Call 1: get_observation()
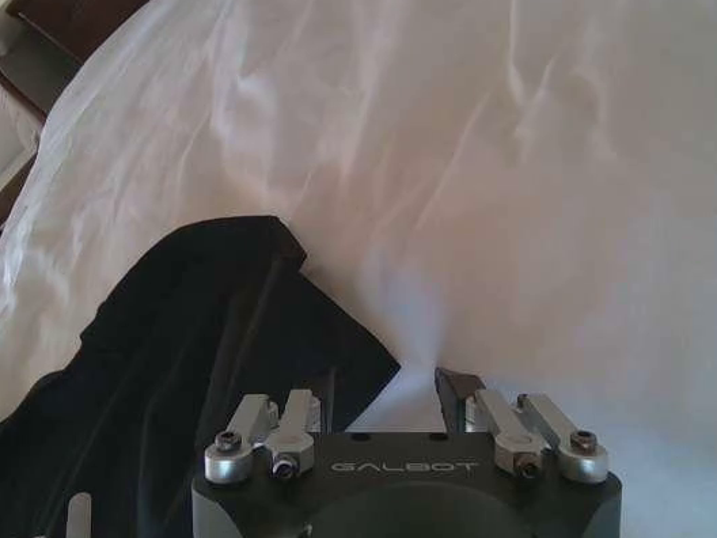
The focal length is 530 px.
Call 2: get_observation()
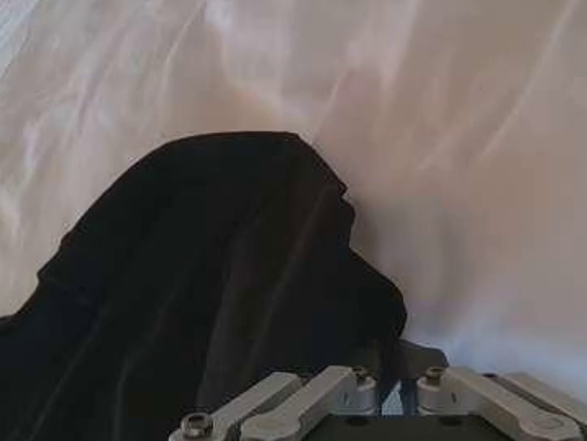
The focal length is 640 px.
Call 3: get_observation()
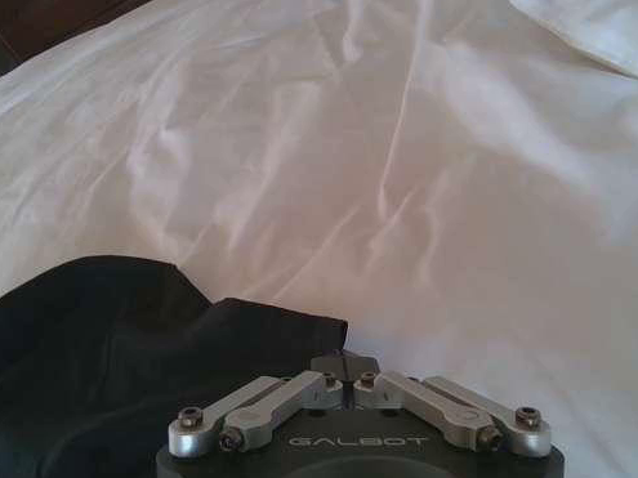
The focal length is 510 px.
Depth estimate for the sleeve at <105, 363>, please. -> 296 millimeters.
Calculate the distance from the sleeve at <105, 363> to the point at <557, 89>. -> 328 millimeters.
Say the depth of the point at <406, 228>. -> 297 millimeters.
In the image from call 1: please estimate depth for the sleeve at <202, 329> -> 323 millimeters.
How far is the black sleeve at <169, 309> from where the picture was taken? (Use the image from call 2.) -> 316 millimeters.
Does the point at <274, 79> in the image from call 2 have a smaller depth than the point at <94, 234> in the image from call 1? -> Yes.
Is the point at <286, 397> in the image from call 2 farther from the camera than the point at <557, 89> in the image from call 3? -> No.
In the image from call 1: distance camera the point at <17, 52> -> 2547 millimeters.
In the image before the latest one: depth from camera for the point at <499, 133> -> 238 millimeters.
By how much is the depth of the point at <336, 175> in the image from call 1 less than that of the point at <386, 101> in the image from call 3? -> 73 millimeters.
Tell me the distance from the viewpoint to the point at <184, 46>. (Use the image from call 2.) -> 519 millimeters.
